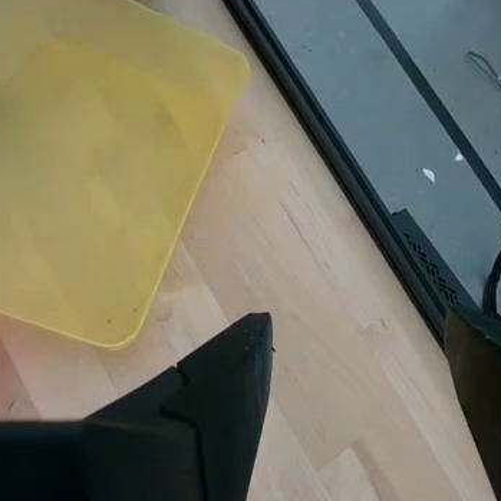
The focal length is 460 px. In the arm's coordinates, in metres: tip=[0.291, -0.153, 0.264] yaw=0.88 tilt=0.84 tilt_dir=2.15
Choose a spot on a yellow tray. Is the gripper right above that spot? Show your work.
Yellow tray: at (55, 200)
Where the gripper would land: (212, 412)
Error right in the picture ≈ -0.135 m
Error up in the picture ≈ 0.148 m
Picture right, in the arm's axes = (cos(yaw), sin(yaw)) = (cos(0.88), sin(0.88)) = (0.637, 0.771)
Picture up, in the arm's axes = (-sin(yaw), cos(yaw)) = (-0.771, 0.637)
Move = error right × picture right + error up × picture up = -0.135 × (0.637, 0.771) + 0.148 × (-0.771, 0.637) = (-0.200, -0.010) m
Target = tip + move = (0.291, -0.153) + (-0.200, -0.010) = (0.091, -0.163) m
Distance to move = √((-0.200)² + (-0.010)²) = 0.200 m
Lined up (within 0.02 m)? 0.200 ≥ 0.02, so no
